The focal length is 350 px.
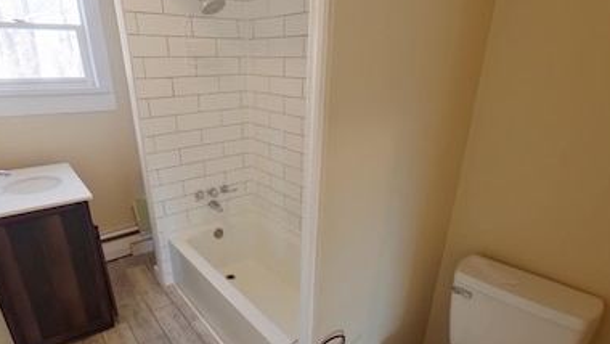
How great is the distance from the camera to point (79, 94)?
2.43m

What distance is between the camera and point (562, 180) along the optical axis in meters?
1.27

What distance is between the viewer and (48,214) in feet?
5.33

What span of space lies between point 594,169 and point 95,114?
282 cm

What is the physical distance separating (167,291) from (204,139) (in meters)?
1.10

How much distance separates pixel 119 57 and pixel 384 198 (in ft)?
7.50

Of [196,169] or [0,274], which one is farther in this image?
[196,169]

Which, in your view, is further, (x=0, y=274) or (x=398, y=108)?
(x=0, y=274)

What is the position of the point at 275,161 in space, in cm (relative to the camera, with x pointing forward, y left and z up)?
(244, 22, 6)

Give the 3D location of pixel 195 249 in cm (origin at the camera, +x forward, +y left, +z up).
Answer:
(227, 75, -53)

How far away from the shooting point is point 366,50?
3.27 feet

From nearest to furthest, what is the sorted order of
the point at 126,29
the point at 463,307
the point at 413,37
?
1. the point at 413,37
2. the point at 463,307
3. the point at 126,29

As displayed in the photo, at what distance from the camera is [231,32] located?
2.31 metres

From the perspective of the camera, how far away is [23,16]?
2.23 m

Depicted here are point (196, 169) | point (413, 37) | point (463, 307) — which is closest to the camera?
point (413, 37)

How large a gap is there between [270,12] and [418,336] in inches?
77.9

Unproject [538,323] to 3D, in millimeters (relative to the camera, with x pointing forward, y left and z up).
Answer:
(1200, -770, -515)

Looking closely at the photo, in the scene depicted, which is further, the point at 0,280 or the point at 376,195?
the point at 0,280

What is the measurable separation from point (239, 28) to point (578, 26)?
1.76 metres

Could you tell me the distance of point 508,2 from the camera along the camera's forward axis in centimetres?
131

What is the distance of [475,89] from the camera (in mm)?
1405

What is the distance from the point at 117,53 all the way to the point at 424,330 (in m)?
2.67

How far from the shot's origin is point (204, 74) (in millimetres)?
2255
